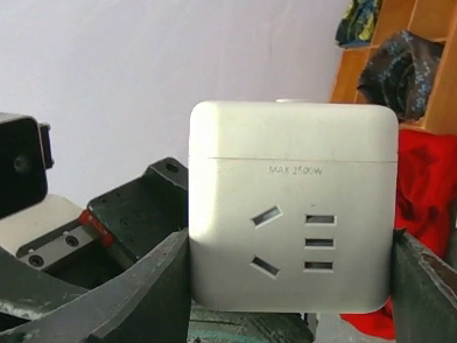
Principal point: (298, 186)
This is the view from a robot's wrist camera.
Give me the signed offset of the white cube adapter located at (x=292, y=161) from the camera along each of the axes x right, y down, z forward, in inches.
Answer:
(-0.1, -0.2, 5.1)
